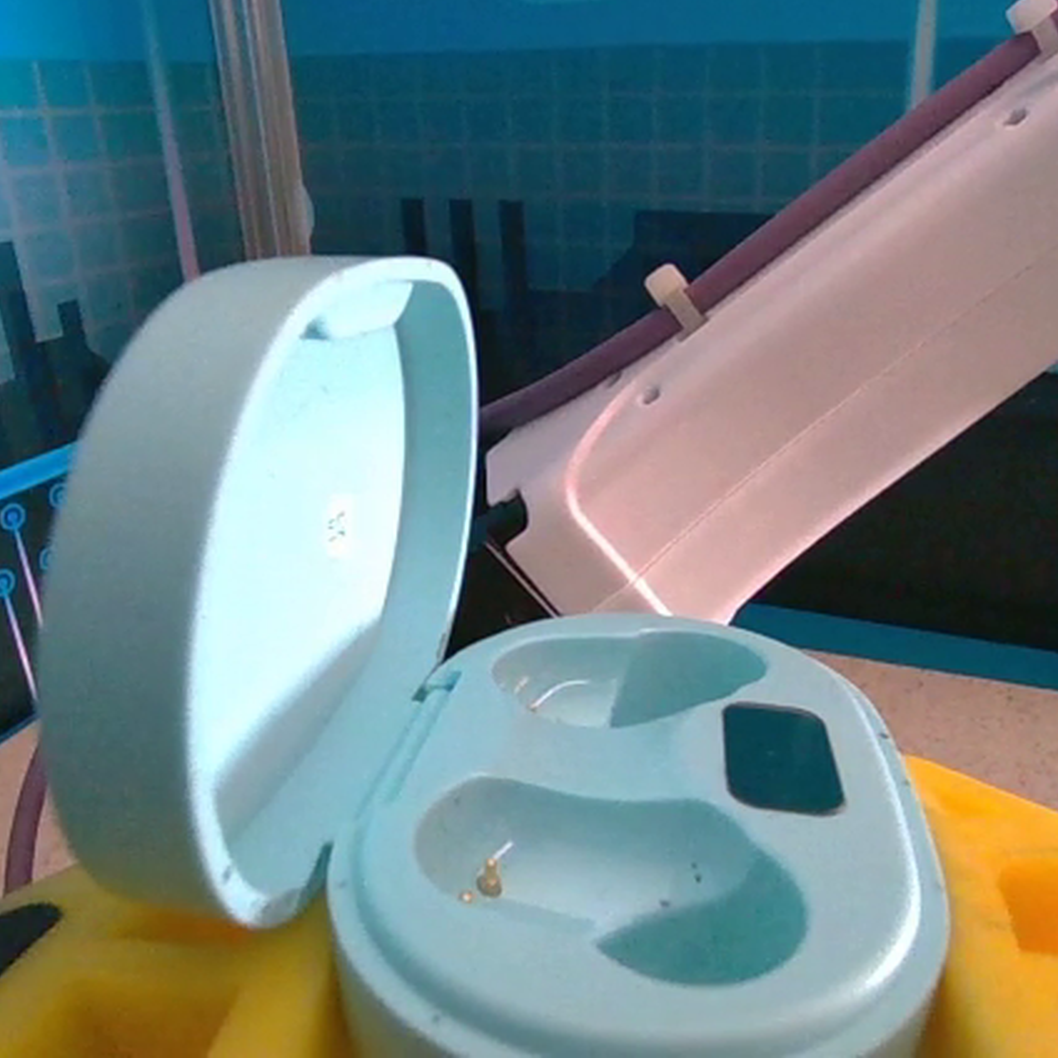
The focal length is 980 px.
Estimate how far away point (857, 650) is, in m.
0.705
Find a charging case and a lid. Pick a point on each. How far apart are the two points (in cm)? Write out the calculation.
Charging case: pixel (590, 834), depth ≈ 6.4 cm
Lid: pixel (263, 522), depth ≈ 7.1 cm
Difference in the image plane ≈ 3.1 cm
Depth difference = 7.1 - 6.4 = 0.7 cm
Straight-line distance = sqrt(difference in the image plane^2 + depth difference^2) = sqrt(3.1^2 + 0.7^2) = 3.2 cm
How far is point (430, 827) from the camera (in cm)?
6.2
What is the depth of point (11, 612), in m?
0.631
